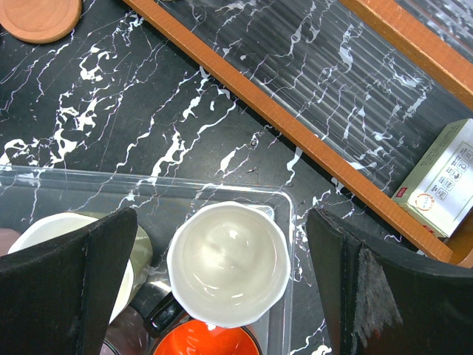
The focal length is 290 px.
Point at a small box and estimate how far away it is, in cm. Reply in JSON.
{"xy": [436, 194], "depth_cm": 28.5}
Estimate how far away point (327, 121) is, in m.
0.330
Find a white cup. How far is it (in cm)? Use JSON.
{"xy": [244, 273], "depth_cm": 22.3}
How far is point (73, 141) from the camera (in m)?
0.310
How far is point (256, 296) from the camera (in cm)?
20.5
